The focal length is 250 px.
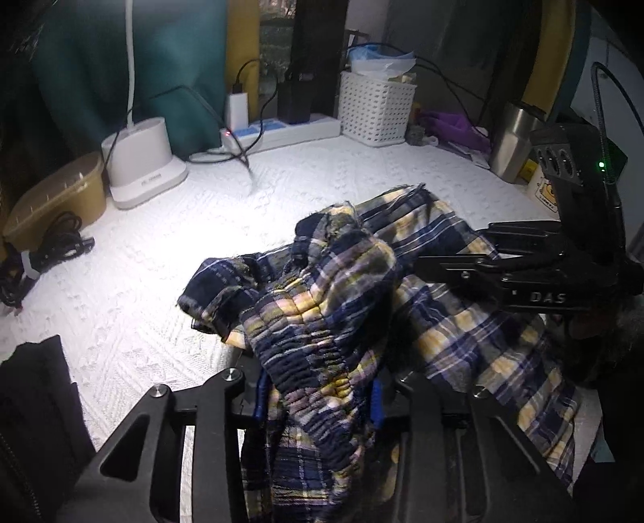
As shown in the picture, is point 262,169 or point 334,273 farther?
point 262,169

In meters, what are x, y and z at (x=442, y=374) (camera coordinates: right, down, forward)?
(0.065, 0.056, 0.116)

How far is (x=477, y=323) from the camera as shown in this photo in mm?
134

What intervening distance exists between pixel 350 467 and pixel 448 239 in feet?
0.518

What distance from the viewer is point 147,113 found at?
0.197m

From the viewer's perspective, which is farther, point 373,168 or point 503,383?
point 373,168

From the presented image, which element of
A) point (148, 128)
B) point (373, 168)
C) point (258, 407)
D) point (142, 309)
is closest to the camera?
point (258, 407)

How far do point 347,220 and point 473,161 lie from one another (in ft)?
1.436

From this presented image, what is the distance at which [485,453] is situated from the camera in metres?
0.041

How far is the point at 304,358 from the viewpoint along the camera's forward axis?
0.082m

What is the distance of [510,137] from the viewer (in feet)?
0.984

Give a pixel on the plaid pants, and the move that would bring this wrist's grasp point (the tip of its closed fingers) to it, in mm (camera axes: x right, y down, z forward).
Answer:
(322, 306), offset (0, -22, -41)

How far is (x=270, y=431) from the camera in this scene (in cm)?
7.9

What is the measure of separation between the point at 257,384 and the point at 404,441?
2.02 inches

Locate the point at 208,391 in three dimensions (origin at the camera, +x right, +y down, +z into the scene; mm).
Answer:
(-37, 39, 68)

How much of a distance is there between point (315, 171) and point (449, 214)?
6.52 inches

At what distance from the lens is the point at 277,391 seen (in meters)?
0.083

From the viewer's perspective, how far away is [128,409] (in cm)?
9.8
